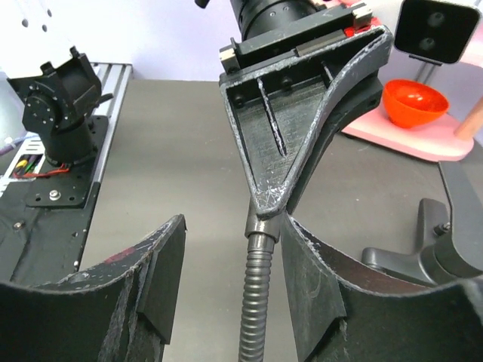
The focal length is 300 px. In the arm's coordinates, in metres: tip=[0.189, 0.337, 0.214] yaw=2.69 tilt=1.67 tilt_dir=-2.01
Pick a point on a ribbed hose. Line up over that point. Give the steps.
Ribbed hose: pixel (260, 244)
Where the gripper would land: (208, 348)
Gap right in the picture ≈ 0.016 m
Gap up in the picture ≈ -0.005 m (measured parallel to the ground, though from here the point appears above the landing spot)
Picture right, in the arm's axes = (cos(yaw), sin(yaw)) = (cos(2.69), sin(2.69)) = (-0.900, 0.436)
Picture up, in the arm's axes = (-sin(yaw), cos(yaw)) = (-0.436, -0.900)
Move = gap right · picture right + gap up · picture up = 0.016 · (-0.900, 0.436) + (-0.005) · (-0.436, -0.900) = (-0.012, 0.011) m
New position = tip + move = (0.189, 0.337) + (-0.012, 0.011) = (0.177, 0.348) m
Length of the move = √((-0.012)² + 0.011²) = 0.016 m
Lined up already (within 0.02 m)? 0.016 < 0.02, so yes
